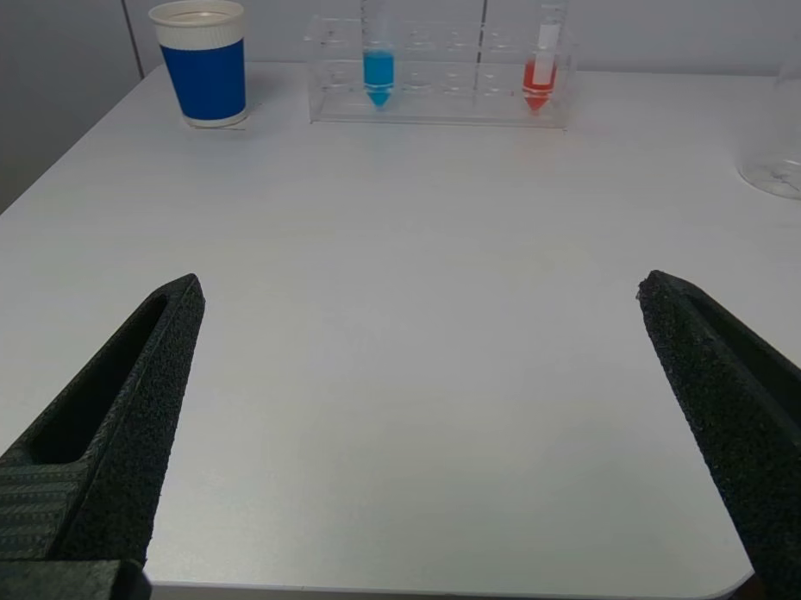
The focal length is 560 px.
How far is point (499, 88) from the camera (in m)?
0.520
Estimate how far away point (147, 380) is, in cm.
9.0
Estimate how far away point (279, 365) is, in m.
0.290
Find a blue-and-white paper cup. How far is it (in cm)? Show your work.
Pixel: (203, 87)
Edge pixels: (166, 64), (243, 62)
Apparent size = sqrt((243 - 166)^2 + (64 - 62)^2) = 77 px
Real size: about 6.5 cm
Distance = focal length * real size / apparent size = 560 * 6.5 / 77 = 47.3 cm
